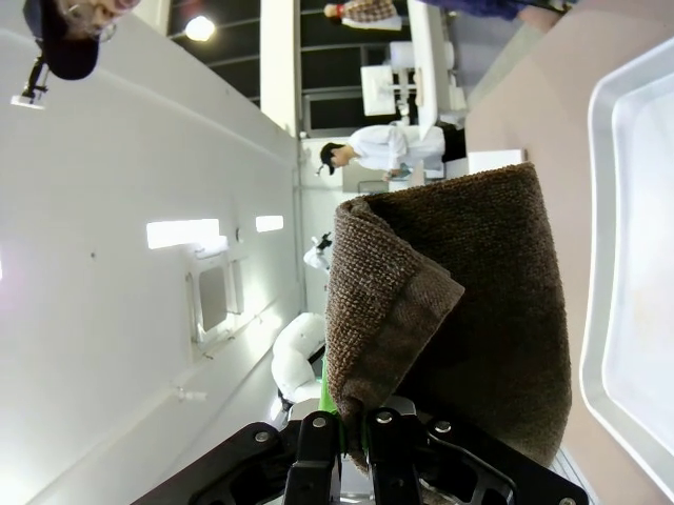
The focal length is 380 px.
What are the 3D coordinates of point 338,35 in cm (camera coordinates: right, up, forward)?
(3.4, 347.4, 522.6)

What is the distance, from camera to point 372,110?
16.166ft

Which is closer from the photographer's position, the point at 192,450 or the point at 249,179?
the point at 192,450

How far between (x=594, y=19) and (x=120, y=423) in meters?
2.55

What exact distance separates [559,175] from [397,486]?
1.775 feet

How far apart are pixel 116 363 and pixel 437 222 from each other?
2344mm

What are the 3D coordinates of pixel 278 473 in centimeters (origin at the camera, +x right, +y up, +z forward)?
(-1.5, -5.7, 9.1)

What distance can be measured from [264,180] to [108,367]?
3.21 metres

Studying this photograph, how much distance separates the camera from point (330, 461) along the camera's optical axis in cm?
8.4

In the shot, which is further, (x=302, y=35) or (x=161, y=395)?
(x=302, y=35)

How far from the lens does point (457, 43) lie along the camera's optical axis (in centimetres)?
356.8

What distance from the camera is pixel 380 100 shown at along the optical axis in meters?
4.88

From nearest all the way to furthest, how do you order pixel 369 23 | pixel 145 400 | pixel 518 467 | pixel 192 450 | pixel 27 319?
1. pixel 518 467
2. pixel 27 319
3. pixel 145 400
4. pixel 192 450
5. pixel 369 23

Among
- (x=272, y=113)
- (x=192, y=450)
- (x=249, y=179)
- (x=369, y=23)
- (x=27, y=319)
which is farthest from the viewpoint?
(x=272, y=113)

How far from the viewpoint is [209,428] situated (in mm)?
2863

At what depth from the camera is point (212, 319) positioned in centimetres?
316.4

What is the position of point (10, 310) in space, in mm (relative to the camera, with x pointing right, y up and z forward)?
(-1438, -221, 1240)

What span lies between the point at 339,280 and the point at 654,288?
0.34m

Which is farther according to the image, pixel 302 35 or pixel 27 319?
pixel 302 35

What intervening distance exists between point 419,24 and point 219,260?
8.358 ft

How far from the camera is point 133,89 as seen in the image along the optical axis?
2.14 m

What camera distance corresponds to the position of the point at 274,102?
522.6cm

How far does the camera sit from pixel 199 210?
307.5cm
